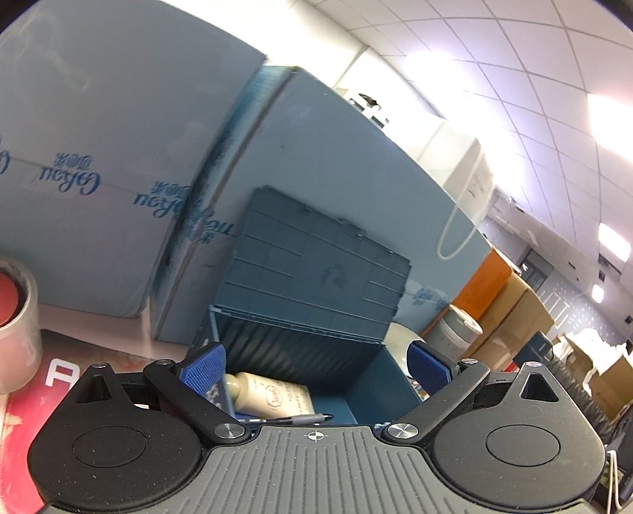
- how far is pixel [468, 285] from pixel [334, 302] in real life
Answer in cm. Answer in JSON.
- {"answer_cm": 41.8}
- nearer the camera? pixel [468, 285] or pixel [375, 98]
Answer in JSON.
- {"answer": "pixel [468, 285]"}
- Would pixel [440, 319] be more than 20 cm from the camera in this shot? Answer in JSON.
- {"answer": true}
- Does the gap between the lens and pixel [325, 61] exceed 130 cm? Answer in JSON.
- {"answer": true}
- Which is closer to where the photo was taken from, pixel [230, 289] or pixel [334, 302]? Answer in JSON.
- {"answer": "pixel [230, 289]"}
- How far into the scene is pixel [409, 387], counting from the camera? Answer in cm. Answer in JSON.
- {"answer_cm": 28.7}
